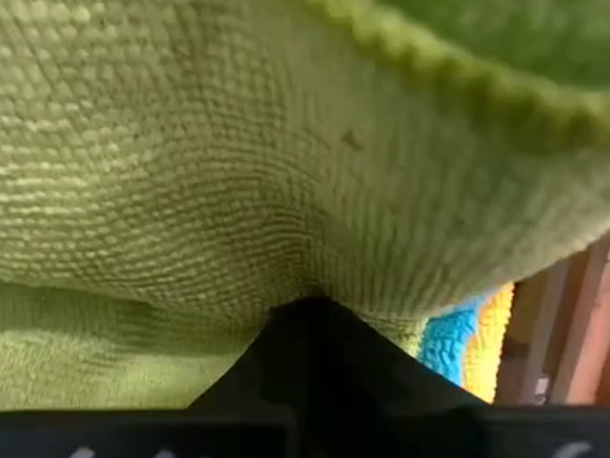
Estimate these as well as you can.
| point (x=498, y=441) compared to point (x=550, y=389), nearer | point (x=498, y=441) |
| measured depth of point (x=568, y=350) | 7 inches |
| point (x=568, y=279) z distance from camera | 6 inches |
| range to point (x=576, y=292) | 6 inches |
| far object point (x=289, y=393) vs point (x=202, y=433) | point (x=289, y=393) |
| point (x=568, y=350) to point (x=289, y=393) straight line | 6 inches |
